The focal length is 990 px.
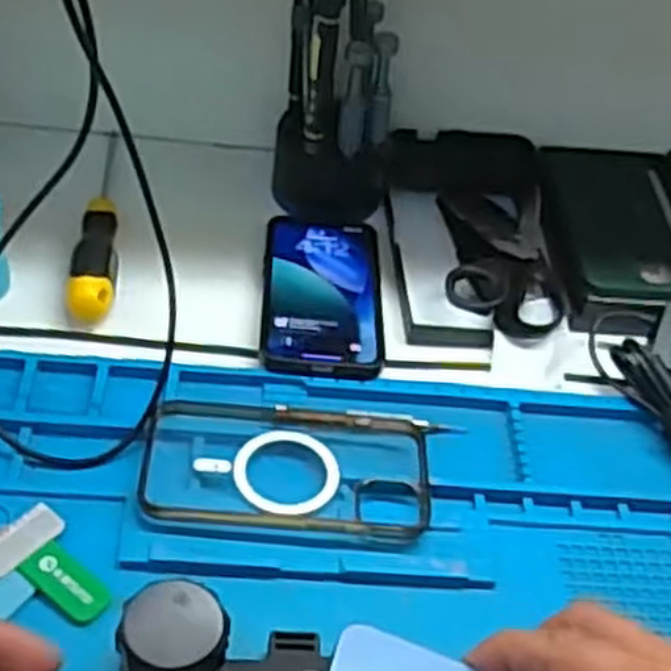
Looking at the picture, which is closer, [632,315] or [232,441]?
[232,441]

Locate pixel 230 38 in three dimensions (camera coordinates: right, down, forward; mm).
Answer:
(-79, -224, 760)

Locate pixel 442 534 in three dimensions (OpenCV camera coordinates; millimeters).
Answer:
(56, 105, 515)

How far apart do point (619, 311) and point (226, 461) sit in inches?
10.86

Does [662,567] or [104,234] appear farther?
[104,234]

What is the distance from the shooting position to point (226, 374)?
0.580 metres

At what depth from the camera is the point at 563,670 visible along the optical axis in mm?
371

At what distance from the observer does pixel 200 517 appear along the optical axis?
50.2 cm

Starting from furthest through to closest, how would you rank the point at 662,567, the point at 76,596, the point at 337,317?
the point at 337,317 → the point at 662,567 → the point at 76,596

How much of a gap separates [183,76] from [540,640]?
0.526 meters

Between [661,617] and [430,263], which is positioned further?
[430,263]

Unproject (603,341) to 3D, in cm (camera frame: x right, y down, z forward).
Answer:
(16.9, 0.4, 62.8)

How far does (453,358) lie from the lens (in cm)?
61.7

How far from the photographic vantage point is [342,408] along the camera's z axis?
0.570m

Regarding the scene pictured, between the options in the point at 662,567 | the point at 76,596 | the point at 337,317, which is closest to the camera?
the point at 76,596

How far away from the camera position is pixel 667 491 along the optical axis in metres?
0.563

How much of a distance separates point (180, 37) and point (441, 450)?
380mm

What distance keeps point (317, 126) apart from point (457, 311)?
0.152 meters

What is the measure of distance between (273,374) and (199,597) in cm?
23.7

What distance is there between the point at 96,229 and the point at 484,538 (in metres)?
0.320

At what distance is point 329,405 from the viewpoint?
0.573 metres

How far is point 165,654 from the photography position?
0.340m

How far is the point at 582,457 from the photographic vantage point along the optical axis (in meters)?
0.573
